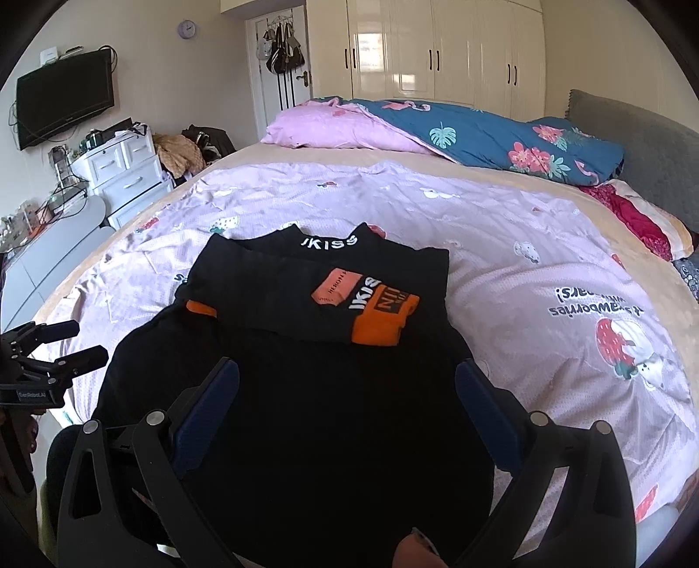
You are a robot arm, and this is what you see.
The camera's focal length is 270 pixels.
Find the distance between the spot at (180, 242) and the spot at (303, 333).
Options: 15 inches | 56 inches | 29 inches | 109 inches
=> 15 inches
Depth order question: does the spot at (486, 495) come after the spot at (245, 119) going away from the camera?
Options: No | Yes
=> No
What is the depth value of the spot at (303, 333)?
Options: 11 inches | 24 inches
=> 11 inches
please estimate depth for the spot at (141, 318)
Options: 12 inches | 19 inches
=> 12 inches
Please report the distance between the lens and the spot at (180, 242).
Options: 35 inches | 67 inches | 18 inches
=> 18 inches
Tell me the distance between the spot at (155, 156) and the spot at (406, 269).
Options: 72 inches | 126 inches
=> 72 inches
